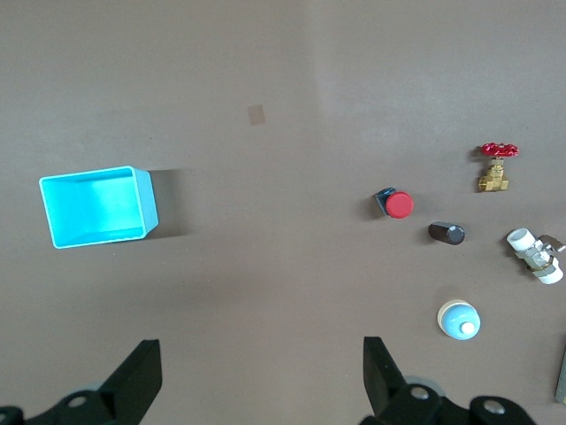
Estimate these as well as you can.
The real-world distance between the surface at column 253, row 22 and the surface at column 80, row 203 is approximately 40.6 cm.
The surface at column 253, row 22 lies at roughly 52.5 cm from the camera.
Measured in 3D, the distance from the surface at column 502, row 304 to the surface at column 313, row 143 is 42.3 cm.
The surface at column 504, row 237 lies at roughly 56.5 cm from the camera.
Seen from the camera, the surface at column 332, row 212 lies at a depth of 56.6 cm.
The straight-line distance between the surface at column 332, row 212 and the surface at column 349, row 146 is 10.9 cm.
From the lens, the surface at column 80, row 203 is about 56.8 cm away.
